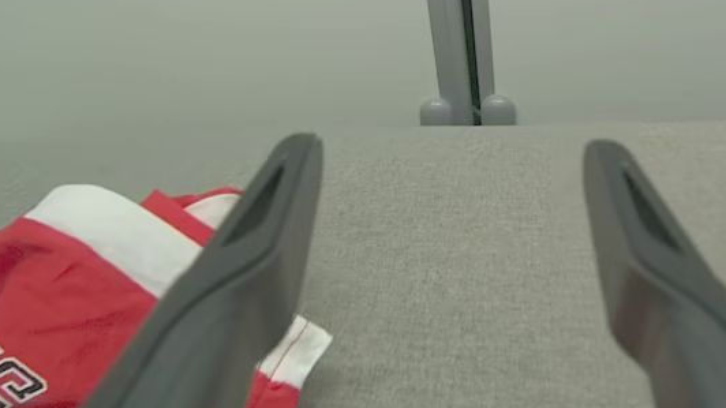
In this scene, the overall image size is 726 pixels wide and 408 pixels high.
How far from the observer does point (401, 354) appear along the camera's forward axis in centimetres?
28.2

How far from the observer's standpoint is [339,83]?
0.774m

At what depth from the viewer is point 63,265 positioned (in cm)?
23.2

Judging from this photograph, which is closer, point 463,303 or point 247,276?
point 247,276

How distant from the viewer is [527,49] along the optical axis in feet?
2.273

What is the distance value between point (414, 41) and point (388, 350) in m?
0.495

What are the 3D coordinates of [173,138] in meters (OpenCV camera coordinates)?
(-0.138, -0.050, 0.512)

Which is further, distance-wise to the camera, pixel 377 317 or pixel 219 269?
pixel 377 317

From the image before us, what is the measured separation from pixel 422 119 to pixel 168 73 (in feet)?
1.032

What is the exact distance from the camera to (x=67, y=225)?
0.784ft

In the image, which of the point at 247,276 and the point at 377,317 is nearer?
the point at 247,276

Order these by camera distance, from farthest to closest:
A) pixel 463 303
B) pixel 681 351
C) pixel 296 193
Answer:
pixel 463 303 → pixel 296 193 → pixel 681 351

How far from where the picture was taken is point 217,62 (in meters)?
0.800

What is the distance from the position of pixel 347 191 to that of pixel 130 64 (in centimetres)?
54.3

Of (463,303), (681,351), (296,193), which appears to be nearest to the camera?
(681,351)

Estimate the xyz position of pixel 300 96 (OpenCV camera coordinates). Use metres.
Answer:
(-0.074, -0.129, 0.797)

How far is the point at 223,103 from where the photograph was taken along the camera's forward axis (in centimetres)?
83.3

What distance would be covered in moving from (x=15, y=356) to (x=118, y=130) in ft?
2.381

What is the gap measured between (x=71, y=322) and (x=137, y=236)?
0.033 meters

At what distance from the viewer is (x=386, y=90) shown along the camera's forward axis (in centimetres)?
76.2

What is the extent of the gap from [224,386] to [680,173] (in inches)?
13.42

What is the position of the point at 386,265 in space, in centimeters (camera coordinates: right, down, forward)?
(1.2, 2.9, 33.0)

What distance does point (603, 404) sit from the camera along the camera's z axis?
0.242m
